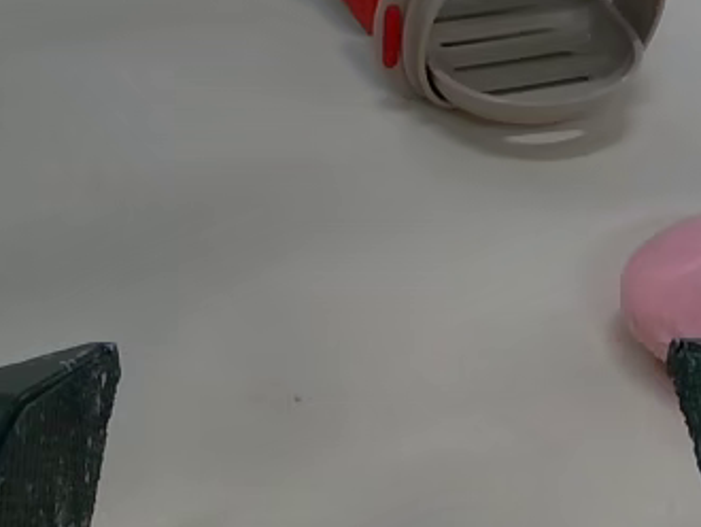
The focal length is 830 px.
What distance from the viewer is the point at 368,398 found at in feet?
0.460

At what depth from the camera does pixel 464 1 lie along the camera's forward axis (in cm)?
22.2

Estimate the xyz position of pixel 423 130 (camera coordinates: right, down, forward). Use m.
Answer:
(0.018, -0.033, 0.209)

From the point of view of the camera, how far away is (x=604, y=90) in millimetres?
212

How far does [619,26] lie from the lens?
22.1 cm

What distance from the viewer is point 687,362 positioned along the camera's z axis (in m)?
0.102

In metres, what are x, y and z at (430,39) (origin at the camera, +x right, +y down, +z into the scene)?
(0.020, -0.056, 0.213)

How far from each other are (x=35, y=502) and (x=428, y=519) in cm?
6.7

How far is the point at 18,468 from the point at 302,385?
0.244 feet

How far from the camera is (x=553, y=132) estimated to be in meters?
0.210

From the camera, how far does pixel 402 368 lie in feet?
0.480

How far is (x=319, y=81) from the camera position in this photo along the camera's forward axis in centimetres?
22.6

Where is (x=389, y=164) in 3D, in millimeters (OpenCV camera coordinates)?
(9, -23, 196)

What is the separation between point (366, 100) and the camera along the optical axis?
22.0 centimetres
